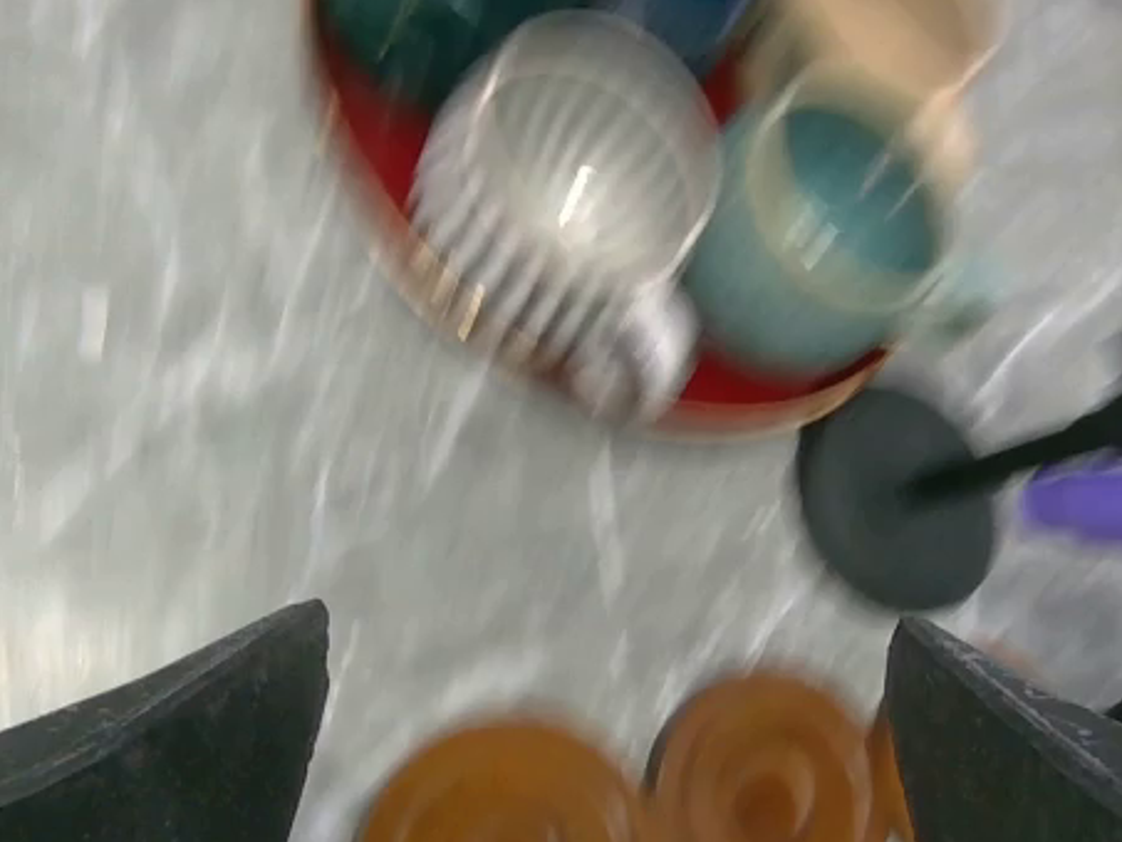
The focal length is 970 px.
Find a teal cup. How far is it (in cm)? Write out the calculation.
Position in the image: (821, 263)
Edge pixels: (772, 101), (851, 362)
Apparent span = √((851 − 772)² + (362 − 101)²) = 273 px
Actual span ≈ 10.4 cm
Distance = focal length × actual span ÷ apparent span = 970 × 10.4 ÷ 273 = 37.0 cm
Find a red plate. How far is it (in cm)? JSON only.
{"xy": [726, 399], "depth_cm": 41.2}
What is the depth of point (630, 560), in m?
0.390
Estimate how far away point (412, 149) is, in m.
0.380
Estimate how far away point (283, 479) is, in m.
0.337
